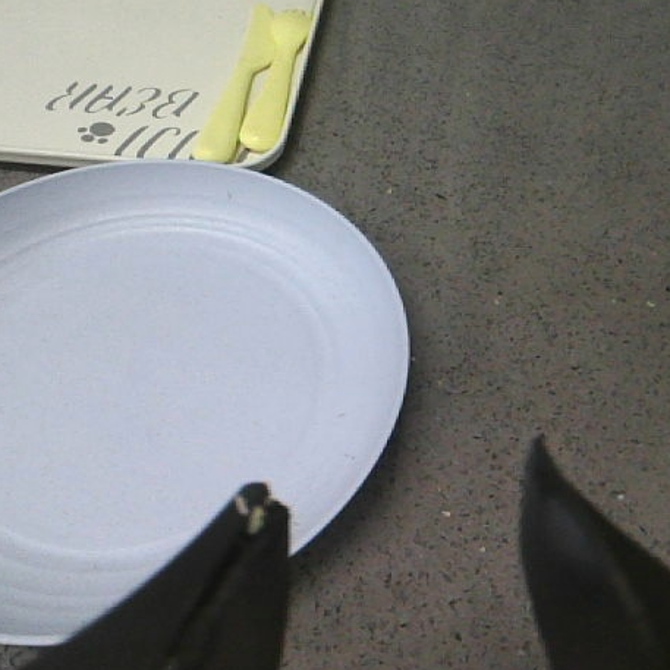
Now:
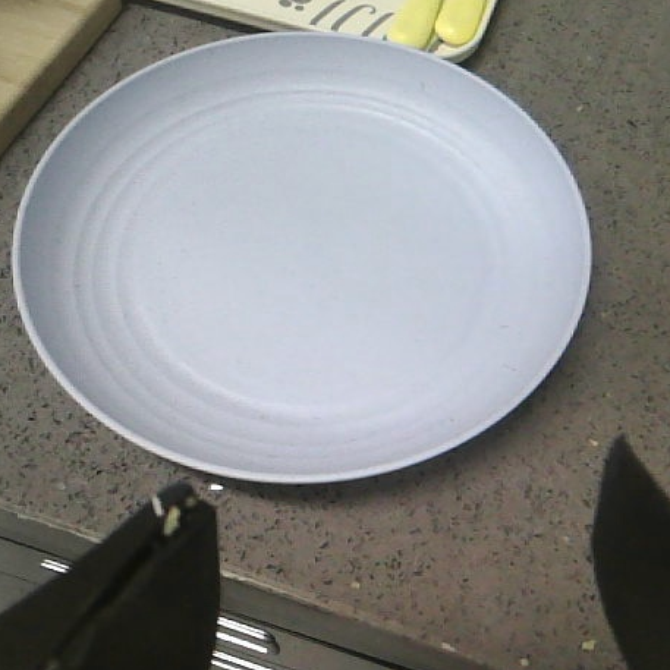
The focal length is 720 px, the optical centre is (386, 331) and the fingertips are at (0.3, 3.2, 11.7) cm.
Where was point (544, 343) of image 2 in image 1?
[377, 425]
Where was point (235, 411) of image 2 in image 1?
[65, 567]
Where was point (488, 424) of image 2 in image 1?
[329, 520]
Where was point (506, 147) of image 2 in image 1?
[318, 240]
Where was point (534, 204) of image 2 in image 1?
[353, 290]
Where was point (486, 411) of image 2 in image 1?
[327, 507]
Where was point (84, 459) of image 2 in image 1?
out of view
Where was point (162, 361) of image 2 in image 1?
out of view
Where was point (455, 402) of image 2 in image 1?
[300, 504]
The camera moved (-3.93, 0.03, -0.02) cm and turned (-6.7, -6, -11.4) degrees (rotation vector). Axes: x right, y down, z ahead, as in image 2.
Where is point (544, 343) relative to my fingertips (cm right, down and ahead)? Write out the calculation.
Match in image 1: (377, 425)
Lens distortion: small
Without the rotation = (377, 425) rotated by (6.7, 6, 11.4) degrees = (442, 345)
Shift in x = 442 - 544 = -102 px
Pixels from centre = 442 - 386 = 56 px
Depth = (focal length × move right - pixels from centre × move ahead) / shift = (720 × (-3.93) - 56 × (-0.02)) / (-102) = (-2829.6 - (-1.12)) / (-102) = -2828.48 / (-102) = 27.7 cm
Right of the camera = (x - centre x) × depth / focal length = (544 - 386) × 27.7 / 720 = 6.1 cm
Down from the camera = (y - centre y) × depth / focal length = (343 - 331) × 27.7 / 720 = 0.5 cm
From the fingertips = (right, down, depth) - fingertips = (6.1, 0.5, 27.7) - (0.3, 3.2, 11.7) = (5.8, -2.7, 16.0) cm
Between the fingers? no
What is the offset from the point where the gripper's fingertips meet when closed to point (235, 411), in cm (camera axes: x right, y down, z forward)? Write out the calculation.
Match in image 1: (65, 567)
Lens distortion: small
Without the rotation = (65, 567) rotated by (6.7, 6, 11.4) degrees = (129, 414)
Shift in x = 129 - 235 = -106 px
Pixels from centre = 129 - 386 = -257 px
Depth = (focal length × move right - pixels from centre × move ahead) / shift = (720 × (-3.93) - (-257) × (-0.02)) / (-106) = (-2829.6 - 5.14) / (-106) = -2834.74 / (-106) = 26.7 cm
Right of the camera = (x - centre x) × depth / focal length = (235 - 386) × 26.7 / 720 = -5.6 cm
Down from the camera = (y - centre y) × depth / focal length = (411 - 331) × 26.7 / 720 = 3.0 cm
From the fingertips = (right, down, depth) - fingertips = (-5.6, 3.0, 26.7) - (0.3, 3.2, 11.7) = (-5.9, -0.2, 15.0) cm
Between the fingers? no
